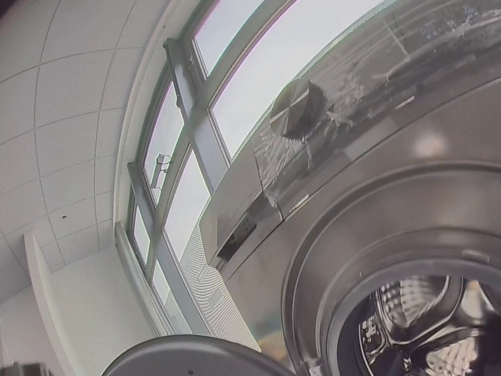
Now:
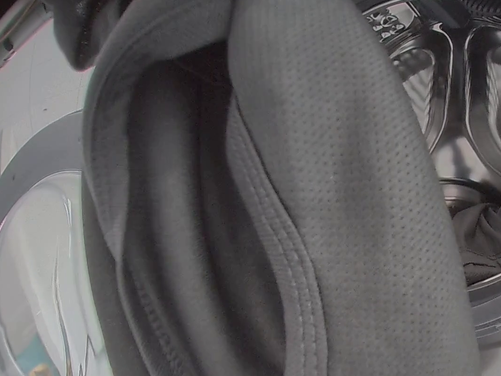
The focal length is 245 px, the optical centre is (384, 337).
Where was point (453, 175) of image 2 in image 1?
[476, 316]
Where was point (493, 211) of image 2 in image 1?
out of view
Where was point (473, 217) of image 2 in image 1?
out of view
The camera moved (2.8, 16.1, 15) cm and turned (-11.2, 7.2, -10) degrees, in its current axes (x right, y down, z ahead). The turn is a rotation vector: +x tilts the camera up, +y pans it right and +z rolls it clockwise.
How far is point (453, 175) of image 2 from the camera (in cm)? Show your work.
In image 1: (476, 316)
Lens distortion: too large to triangulate
Estimated depth ≈ 36.0 cm
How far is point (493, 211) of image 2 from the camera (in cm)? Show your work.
In image 1: out of view, so can't triangulate
Estimated depth ≈ 24.7 cm
